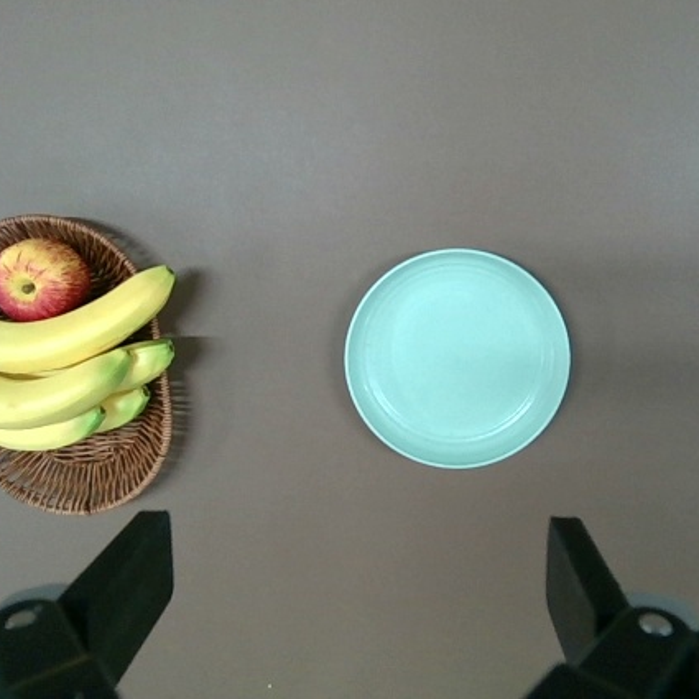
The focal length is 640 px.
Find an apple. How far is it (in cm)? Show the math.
Location: (37, 278)
Edges: (38, 239), (38, 319)
Size in the image = 319 - 239 = 80 px
True size ~ 6.7 cm
Depth = focal length * true size / size in the image = 640 * 6.7 / 80 = 53.6 cm
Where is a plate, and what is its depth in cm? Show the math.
Location: (456, 344)
Edges: (346, 358), (569, 358)
Size in the image = 569 - 346 = 223 px
True size ~ 19.8 cm
Depth = focal length * true size / size in the image = 640 * 19.8 / 223 = 56.8 cm
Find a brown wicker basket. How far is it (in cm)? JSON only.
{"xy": [94, 476], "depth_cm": 60.9}
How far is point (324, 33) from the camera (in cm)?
54.8
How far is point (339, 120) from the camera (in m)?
0.560
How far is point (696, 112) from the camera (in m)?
0.545
